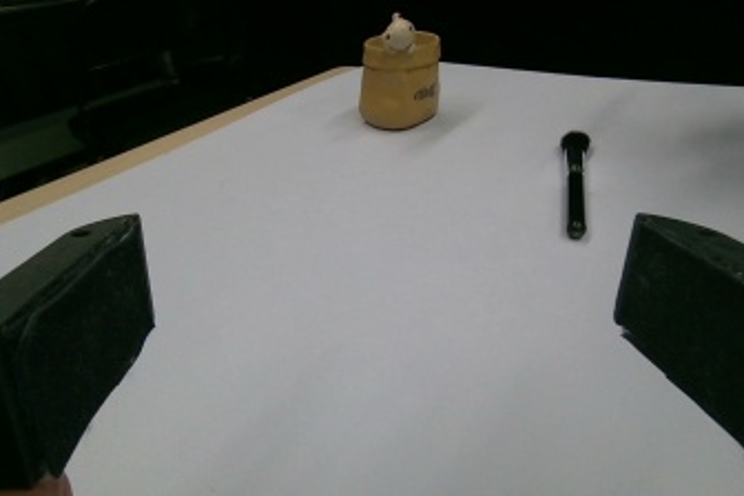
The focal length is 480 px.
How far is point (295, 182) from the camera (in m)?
0.41
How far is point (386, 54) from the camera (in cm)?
44.5
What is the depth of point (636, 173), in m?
0.37
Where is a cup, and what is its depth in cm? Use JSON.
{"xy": [401, 78], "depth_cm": 45.2}
